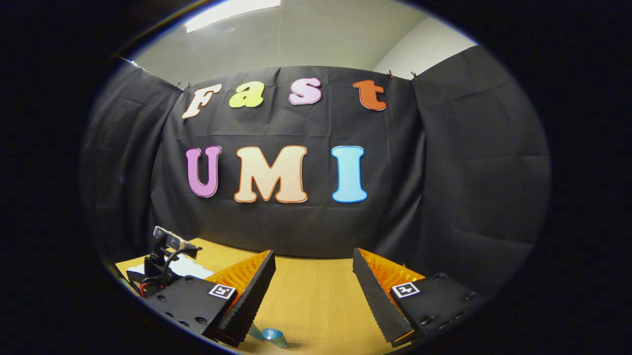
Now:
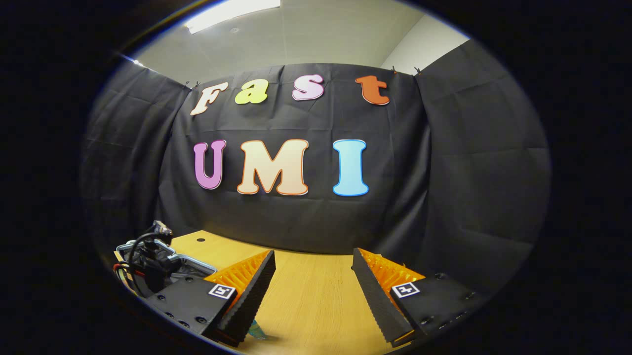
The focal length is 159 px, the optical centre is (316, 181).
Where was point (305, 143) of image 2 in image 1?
[303, 149]
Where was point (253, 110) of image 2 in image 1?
[248, 114]
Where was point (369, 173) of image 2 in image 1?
[367, 180]
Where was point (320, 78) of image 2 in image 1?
[317, 81]
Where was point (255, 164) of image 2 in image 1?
[252, 172]
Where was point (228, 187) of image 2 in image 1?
[224, 194]
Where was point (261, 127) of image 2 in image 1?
[258, 132]
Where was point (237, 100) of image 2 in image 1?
[231, 104]
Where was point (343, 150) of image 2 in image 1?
[342, 156]
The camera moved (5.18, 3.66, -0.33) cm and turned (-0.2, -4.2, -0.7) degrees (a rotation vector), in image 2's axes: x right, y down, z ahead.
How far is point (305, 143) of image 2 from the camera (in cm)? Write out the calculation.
Match in image 1: (303, 149)
Lens distortion: too large to triangulate
Estimated depth ≈ 79.1 cm
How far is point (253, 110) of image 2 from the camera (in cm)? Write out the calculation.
Match in image 1: (248, 114)
Lens distortion: too large to triangulate
Estimated depth ≈ 81.2 cm
